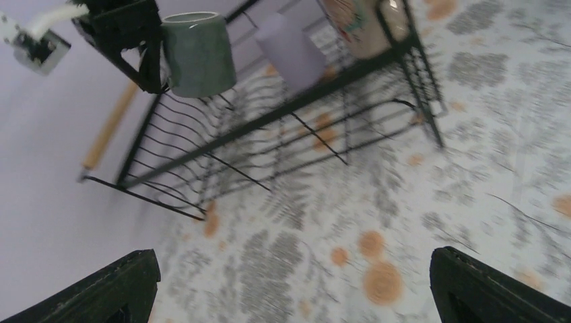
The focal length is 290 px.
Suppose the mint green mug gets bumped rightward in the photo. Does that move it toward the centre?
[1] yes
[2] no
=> 1
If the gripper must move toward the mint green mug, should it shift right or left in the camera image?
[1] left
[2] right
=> 1
